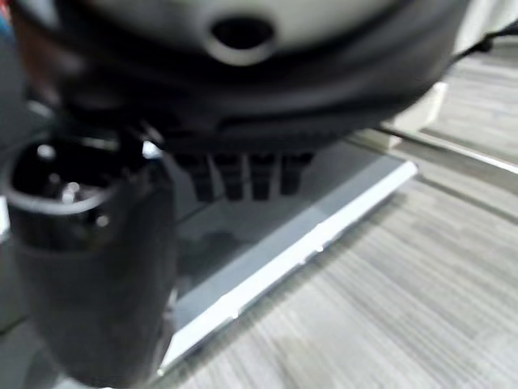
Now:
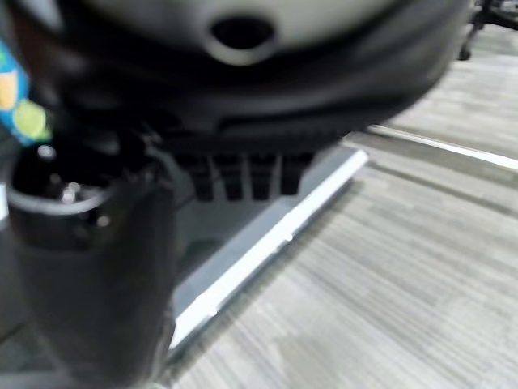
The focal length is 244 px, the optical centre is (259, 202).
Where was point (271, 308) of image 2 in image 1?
[294, 317]
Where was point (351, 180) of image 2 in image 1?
[395, 192]
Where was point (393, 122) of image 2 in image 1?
[445, 133]
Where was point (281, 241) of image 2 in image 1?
[310, 252]
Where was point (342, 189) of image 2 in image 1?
[384, 201]
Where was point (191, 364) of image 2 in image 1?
[209, 359]
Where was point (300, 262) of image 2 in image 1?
[330, 273]
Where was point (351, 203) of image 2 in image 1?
[392, 217]
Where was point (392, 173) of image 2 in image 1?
[440, 189]
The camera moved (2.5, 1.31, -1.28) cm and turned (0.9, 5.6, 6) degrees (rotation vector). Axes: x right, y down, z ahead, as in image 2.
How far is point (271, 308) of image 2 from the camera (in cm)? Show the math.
Match in image 1: (294, 317)
Lens distortion: small
Without the rotation = (294, 317) rotated by (-0.9, -5.6, -6) degrees = (282, 317)
Disparity in x = 282 - 271 = 11 px
Pixels from centre = 282 - 259 = 23 px
Depth = (focal length × move right - pixels from centre × move ahead) / disparity = (244 × 2.5 - 23 × (-1.28)) / 11 = (610 - (-29.44)) / 11 = 639.44 / 11 = 58.1 cm
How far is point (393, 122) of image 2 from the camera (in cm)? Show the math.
Match in image 1: (445, 133)
Lens distortion: small
Without the rotation = (445, 133) rotated by (-0.9, -5.6, -6) degrees = (402, 125)
Disparity in x = 402 - 393 = 9 px, too small to triangulate
Depth by eye ≈ 92.2 cm
